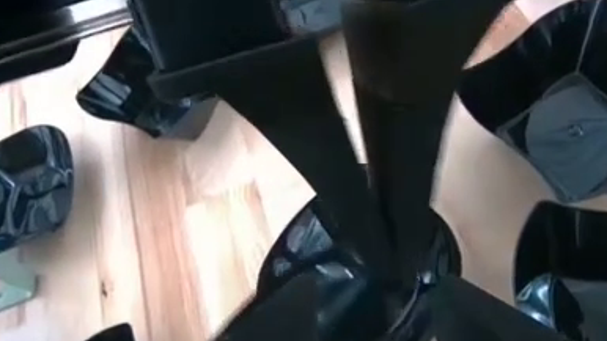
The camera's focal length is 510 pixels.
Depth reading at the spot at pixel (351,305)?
Its depth is about 19.6 cm.
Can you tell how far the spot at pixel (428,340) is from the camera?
Estimated at 19.6 cm.
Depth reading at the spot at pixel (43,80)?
Estimated at 41.5 cm.
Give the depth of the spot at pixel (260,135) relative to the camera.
It's roughly 31.0 cm from the lens.
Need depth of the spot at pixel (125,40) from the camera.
The camera is 33.7 cm from the spot at pixel (125,40).
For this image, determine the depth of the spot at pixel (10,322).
29.9 cm, roughly.
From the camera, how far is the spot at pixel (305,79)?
Roughly 9.9 cm.
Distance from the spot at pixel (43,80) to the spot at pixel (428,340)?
I get 36.1 cm.
